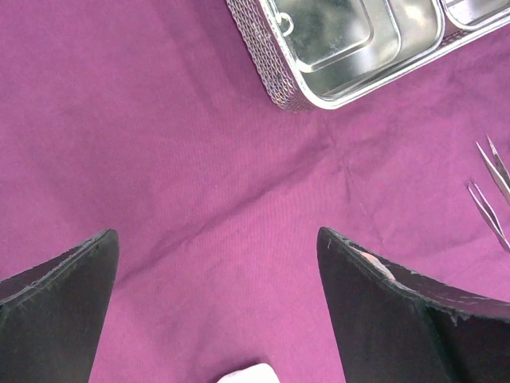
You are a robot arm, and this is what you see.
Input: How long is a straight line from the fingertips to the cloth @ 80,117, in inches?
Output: 7.4
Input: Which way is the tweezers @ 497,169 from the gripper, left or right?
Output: right
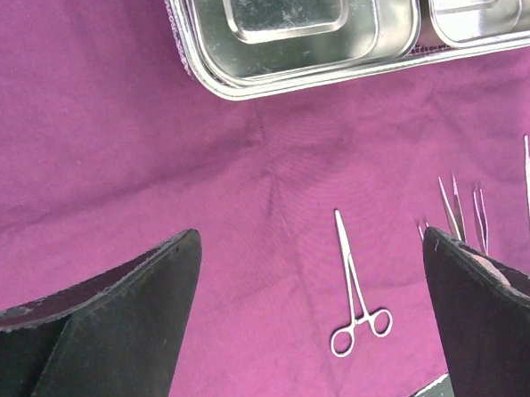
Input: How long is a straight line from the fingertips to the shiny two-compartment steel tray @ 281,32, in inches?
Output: 7.3
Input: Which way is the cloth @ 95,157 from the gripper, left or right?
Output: left
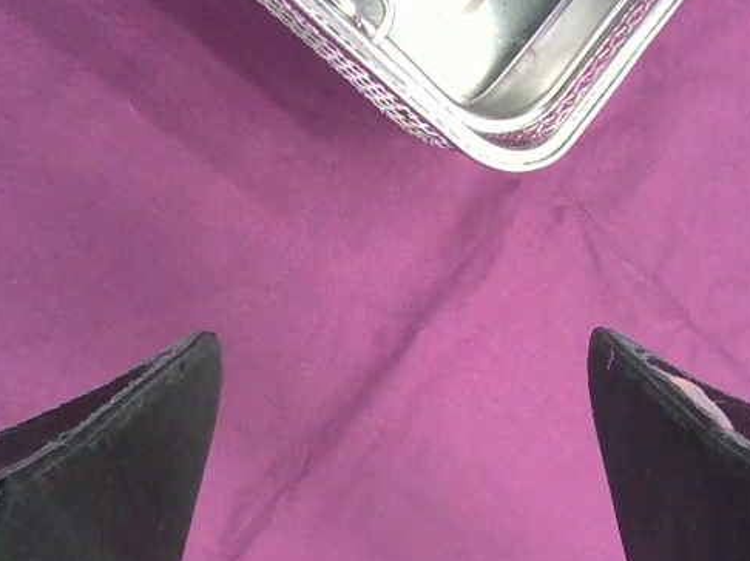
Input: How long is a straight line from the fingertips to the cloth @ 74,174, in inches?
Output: 5.7
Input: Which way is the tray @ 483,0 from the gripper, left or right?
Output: right
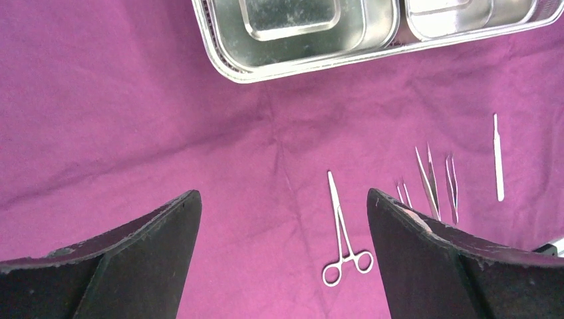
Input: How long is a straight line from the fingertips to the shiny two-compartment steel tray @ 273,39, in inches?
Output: 6.8
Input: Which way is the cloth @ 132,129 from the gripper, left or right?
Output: left
